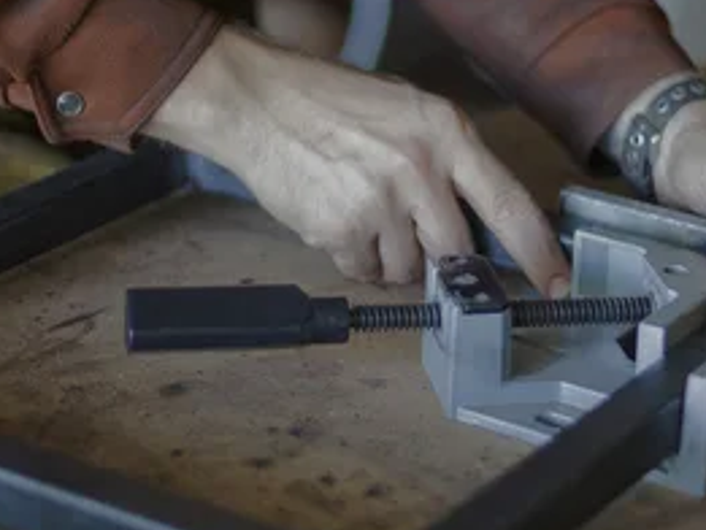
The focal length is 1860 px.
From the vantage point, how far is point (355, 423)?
0.89 m

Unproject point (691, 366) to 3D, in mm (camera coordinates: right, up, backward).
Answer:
(155, -47, -856)

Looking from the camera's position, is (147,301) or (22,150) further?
(22,150)

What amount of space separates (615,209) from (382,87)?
0.47 ft

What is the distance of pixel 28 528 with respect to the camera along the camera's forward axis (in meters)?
0.77

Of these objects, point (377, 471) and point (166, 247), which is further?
point (166, 247)

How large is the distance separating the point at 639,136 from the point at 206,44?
29 cm

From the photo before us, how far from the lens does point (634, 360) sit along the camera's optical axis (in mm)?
922

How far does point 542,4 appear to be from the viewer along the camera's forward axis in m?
1.21

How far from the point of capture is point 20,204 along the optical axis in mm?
1042

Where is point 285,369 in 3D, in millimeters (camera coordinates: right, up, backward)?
(-34, -52, -943)

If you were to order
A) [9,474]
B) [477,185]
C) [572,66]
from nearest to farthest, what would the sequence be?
[9,474] < [477,185] < [572,66]

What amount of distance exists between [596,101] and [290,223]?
0.81ft

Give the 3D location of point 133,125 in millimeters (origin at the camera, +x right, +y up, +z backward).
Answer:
(-119, 76, -1014)

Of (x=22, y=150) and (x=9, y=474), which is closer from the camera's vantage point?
(x=9, y=474)

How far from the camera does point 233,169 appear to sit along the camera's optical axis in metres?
1.03

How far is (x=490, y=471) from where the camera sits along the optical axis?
2.80 feet

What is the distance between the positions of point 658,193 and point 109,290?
34 centimetres

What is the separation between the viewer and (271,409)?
90 cm

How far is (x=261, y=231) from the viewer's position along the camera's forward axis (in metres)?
1.11

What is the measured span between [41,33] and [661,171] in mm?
382

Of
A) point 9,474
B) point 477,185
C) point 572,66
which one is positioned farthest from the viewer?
point 572,66

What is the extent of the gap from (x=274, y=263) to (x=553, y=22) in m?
0.27
